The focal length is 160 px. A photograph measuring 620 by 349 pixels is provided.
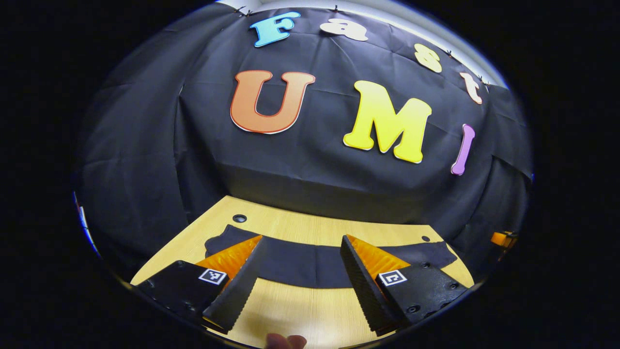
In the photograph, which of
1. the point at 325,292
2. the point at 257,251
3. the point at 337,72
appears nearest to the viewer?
the point at 257,251

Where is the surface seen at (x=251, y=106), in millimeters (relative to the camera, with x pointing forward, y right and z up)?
(500, -216, 302)

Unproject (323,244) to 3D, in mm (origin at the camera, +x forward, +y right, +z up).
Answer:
(478, 50, -254)

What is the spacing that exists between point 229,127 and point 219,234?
443 millimetres

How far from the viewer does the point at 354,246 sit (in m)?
0.119

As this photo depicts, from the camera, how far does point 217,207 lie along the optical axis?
0.537m

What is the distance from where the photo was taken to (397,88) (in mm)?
429

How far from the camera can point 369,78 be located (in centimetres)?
43.0

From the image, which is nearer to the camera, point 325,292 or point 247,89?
point 325,292

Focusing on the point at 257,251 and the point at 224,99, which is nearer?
the point at 257,251

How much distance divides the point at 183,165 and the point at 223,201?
0.900 ft

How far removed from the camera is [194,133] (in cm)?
50.1

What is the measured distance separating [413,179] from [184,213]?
3.407ft

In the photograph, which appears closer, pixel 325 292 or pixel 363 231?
pixel 325 292

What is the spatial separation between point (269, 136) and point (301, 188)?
250 millimetres

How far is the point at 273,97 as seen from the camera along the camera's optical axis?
491 millimetres

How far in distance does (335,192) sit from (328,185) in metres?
0.042

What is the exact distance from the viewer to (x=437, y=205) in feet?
1.894

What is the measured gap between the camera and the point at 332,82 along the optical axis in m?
0.459

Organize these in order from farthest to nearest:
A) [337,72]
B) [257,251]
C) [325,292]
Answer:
1. [337,72]
2. [325,292]
3. [257,251]

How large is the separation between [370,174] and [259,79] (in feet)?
1.953

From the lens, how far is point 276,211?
0.620 m

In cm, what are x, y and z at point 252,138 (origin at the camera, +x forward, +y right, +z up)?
(53.1, -21.0, 16.3)
